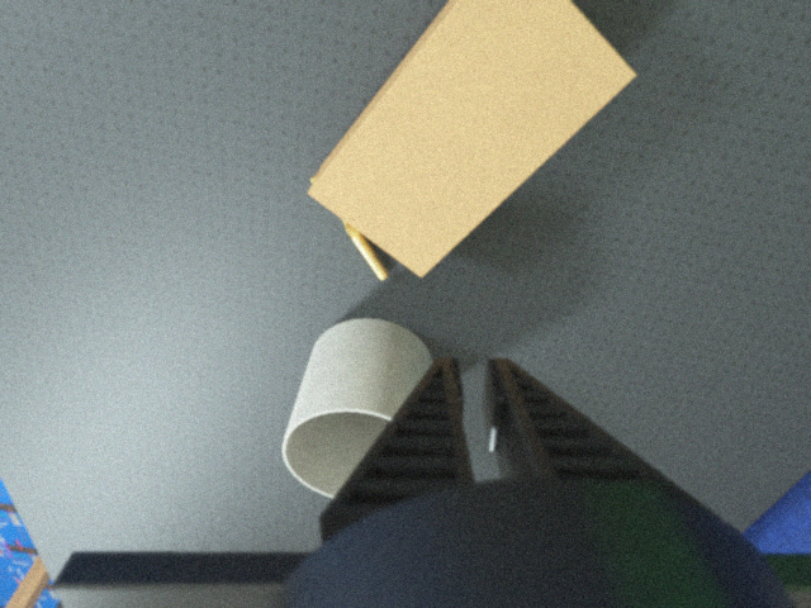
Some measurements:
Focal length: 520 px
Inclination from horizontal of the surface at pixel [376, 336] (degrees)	89
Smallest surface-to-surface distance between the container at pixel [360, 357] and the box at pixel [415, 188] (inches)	3.3
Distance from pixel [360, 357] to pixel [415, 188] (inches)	5.9
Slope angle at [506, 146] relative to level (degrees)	0
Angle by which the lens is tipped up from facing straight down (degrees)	37
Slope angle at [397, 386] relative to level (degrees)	90
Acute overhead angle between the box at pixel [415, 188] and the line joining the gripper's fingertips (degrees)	50
